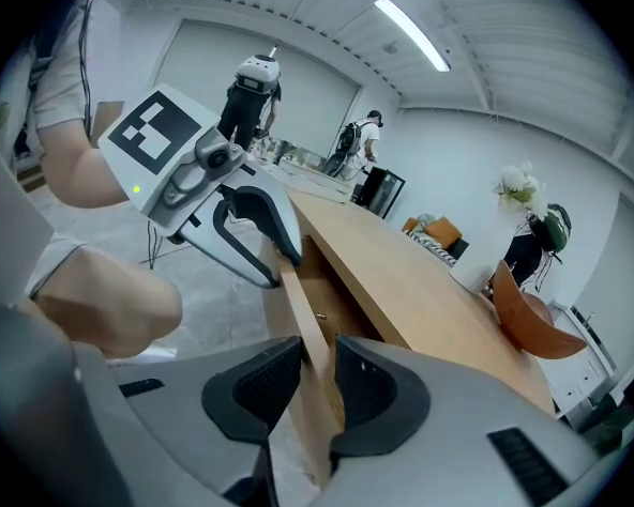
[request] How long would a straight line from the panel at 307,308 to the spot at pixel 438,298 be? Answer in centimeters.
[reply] 17.0 centimeters
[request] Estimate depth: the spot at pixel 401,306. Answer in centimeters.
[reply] 13.1 centimeters
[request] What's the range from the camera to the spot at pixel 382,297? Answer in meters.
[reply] 0.132 meters
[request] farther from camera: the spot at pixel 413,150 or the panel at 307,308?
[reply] the spot at pixel 413,150
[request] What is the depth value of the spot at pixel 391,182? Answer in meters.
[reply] 2.420 meters
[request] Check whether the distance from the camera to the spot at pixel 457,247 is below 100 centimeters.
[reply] nope
